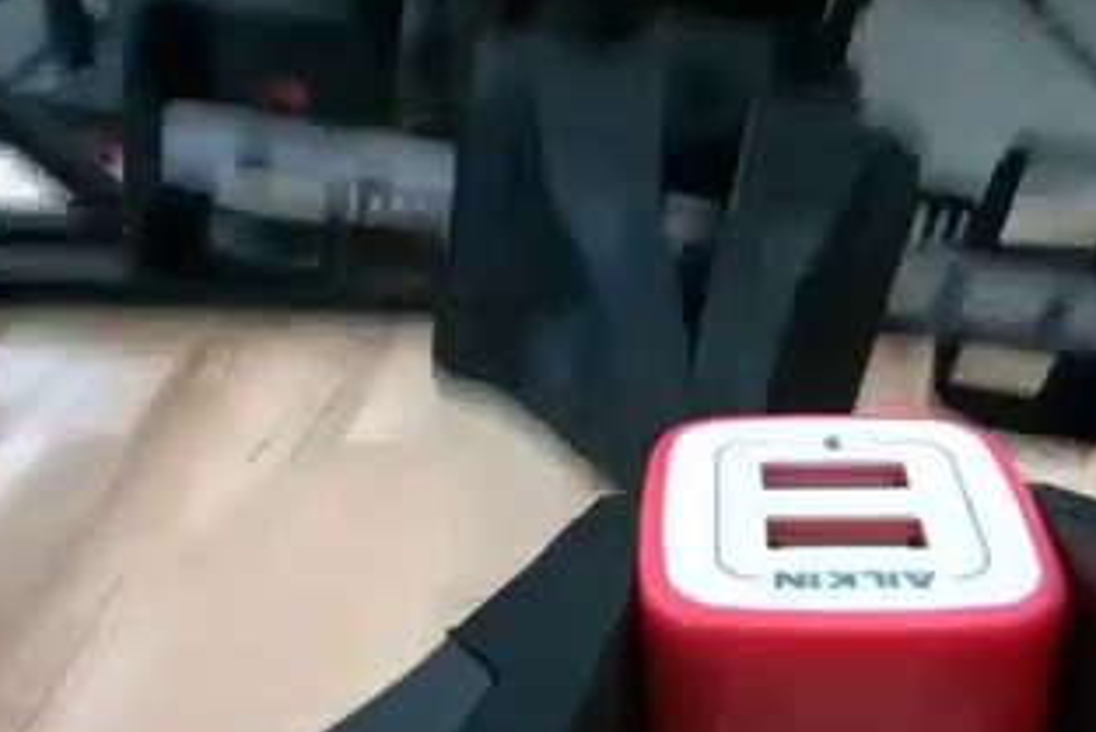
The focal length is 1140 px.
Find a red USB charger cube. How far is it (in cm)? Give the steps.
Location: (849, 625)
Endpoints: (646, 689), (1052, 689)
Size in the image = 1052 - 646 = 406 px
Actual size ≈ 2.9 cm
Depth = focal length × actual size / size in the image = 1140 × 2.9 / 406 = 8.1 cm
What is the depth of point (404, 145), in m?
0.191
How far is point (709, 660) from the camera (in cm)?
8.0
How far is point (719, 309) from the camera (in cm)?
14.6
